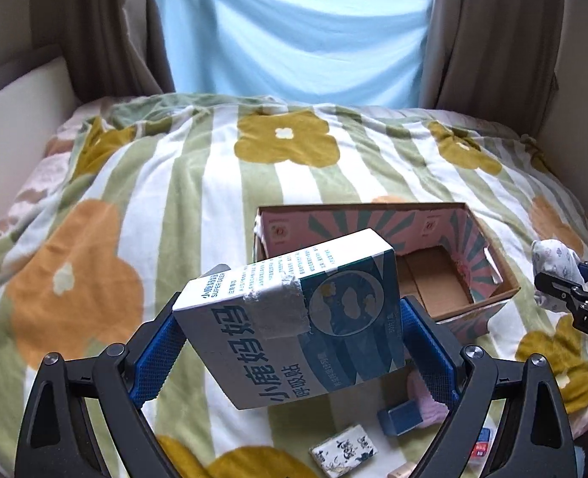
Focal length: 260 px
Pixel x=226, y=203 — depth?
~41.4 cm
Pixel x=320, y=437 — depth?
~23.4 cm
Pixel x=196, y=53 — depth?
~77.2 cm
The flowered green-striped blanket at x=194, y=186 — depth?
~41.9 cm
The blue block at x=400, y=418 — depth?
~22.5 cm
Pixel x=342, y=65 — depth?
~88.1 cm
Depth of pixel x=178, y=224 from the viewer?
~37.1 cm
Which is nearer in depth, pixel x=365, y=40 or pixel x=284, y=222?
pixel x=284, y=222
